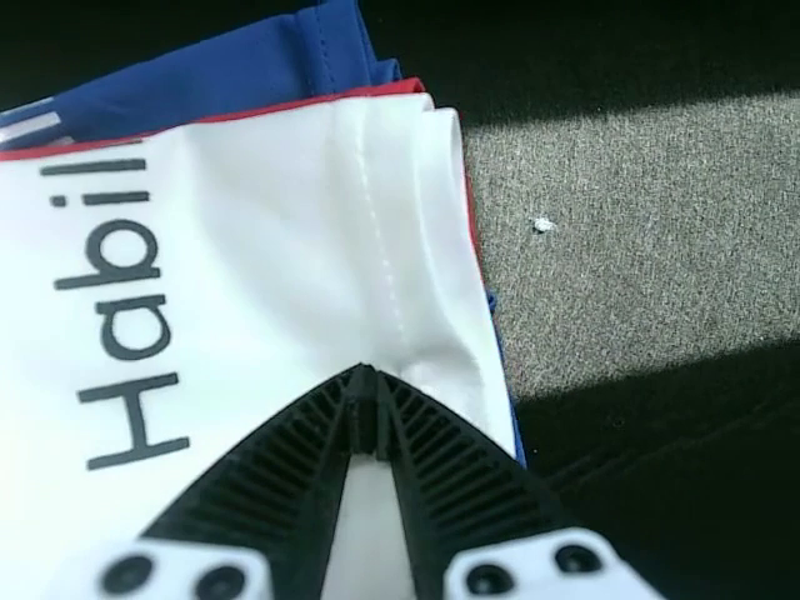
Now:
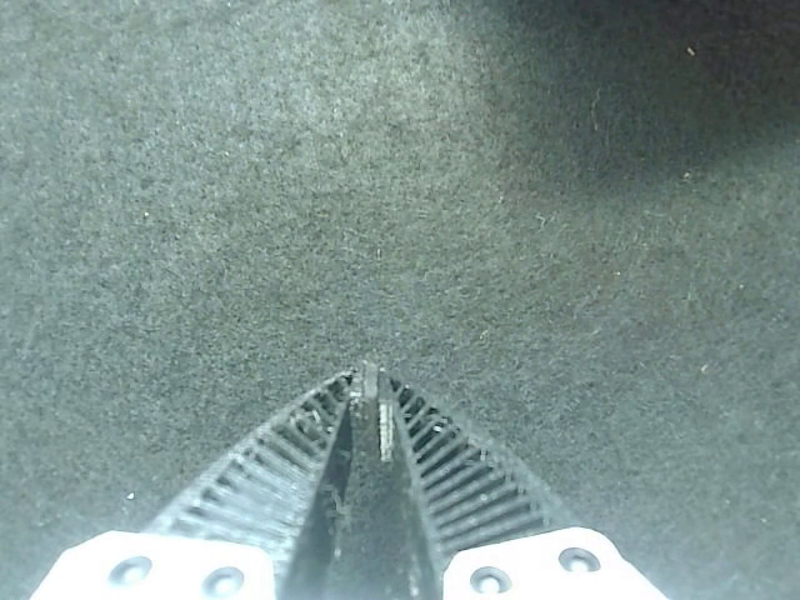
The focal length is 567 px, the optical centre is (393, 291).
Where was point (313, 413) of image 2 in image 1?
moved
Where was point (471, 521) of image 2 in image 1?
moved
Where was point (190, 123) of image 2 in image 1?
out of view
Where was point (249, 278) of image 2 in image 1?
out of view
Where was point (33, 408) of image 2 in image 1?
out of view
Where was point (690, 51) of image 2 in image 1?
out of view
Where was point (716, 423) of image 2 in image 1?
out of view
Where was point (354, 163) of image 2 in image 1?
out of view
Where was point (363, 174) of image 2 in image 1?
out of view
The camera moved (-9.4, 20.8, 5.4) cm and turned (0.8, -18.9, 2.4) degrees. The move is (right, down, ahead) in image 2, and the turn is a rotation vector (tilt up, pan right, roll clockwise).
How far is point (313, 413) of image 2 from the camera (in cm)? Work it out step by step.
In image 1: it moved, so can't triangulate
Depth ≈ 11.4 cm
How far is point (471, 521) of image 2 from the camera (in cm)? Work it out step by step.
In image 1: it moved, so can't triangulate
Depth ≈ 8.7 cm
